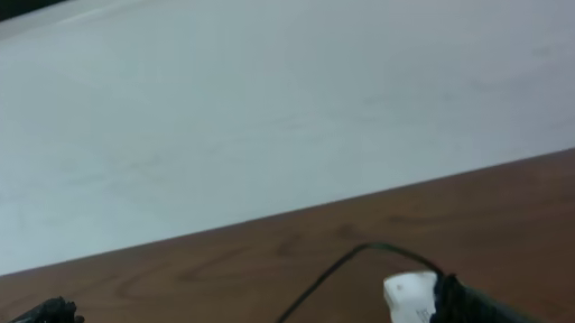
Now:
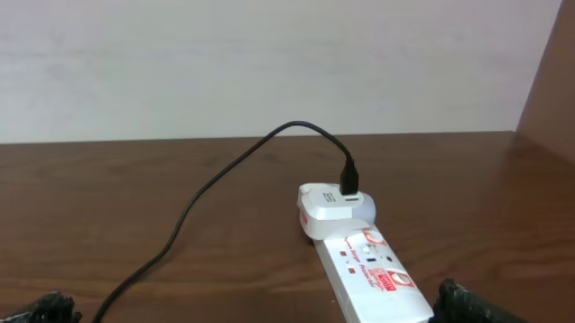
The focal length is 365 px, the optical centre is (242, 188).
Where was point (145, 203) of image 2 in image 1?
[225, 318]
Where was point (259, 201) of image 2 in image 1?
[342, 300]
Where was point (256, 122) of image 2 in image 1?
[321, 192]
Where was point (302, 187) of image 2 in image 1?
[388, 285]
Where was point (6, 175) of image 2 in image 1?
[94, 296]
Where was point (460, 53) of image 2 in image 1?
[546, 70]
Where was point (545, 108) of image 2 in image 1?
out of view
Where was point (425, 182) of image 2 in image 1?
[535, 241]
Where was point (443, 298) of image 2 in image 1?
on the gripper
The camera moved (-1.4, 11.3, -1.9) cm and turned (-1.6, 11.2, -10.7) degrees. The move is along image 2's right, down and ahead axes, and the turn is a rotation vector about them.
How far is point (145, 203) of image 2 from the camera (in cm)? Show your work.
Same point in image 1: (225, 318)
Lens distortion: small
With the camera's turn undone = (225, 318) rotated by (1.6, -11.2, 10.7) degrees = (129, 299)
Parallax in y = 299 - 203 = 96 px
Pixels from centre = 299 - 188 = 111 px
Depth = (focal length · move down - pixels from centre · move ahead) / parallax = (365 · 11.3 - 111 · (-1.9)) / 96 = (4124.5 - (-210.9)) / 96 = 4335.4 / 96 = 45.2 cm
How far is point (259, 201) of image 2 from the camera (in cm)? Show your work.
Same point in image 1: (342, 300)
Lens distortion: small
With the camera's turn undone = (342, 300) rotated by (1.6, -11.2, 10.7) degrees = (248, 296)
Parallax in y = 296 - 201 = 95 px
Pixels from centre = 296 - 188 = 108 px
Depth = (focal length · move down - pixels from centre · move ahead) / parallax = (365 · 11.3 - 108 · (-1.9)) / 95 = (4124.5 - (-205.2)) / 95 = 4329.7 / 95 = 45.6 cm
